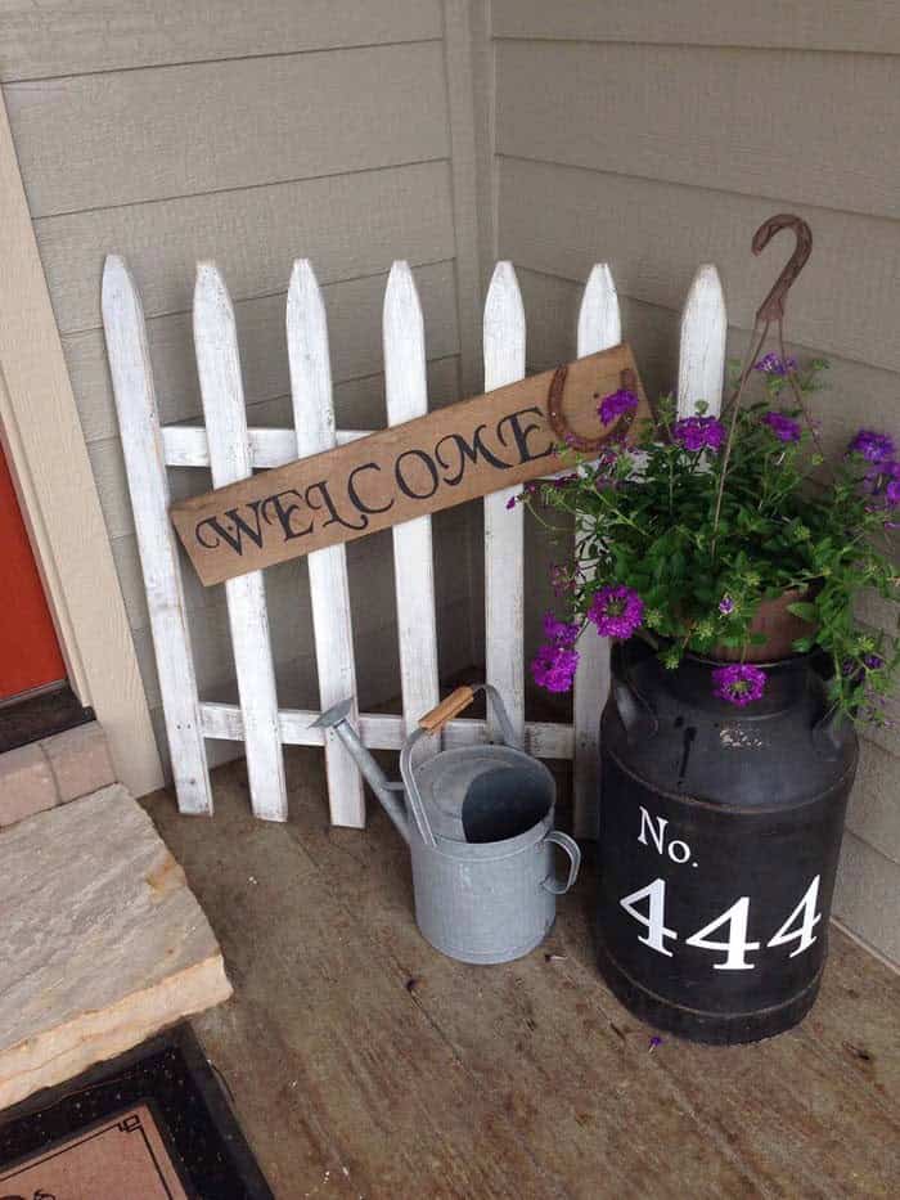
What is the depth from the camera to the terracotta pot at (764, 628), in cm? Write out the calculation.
Edge pixels: (807, 592), (738, 661)
Physical span across the line of sight ≈ 14.6 cm
Apparent span = √((807 - 738)² + (661 - 592)²) = 98 px
Focal length ≈ 1100 px
Distance from the camera = focal length · physical span / apparent span = 1100 · 14.6 / 98 = 163.9 cm
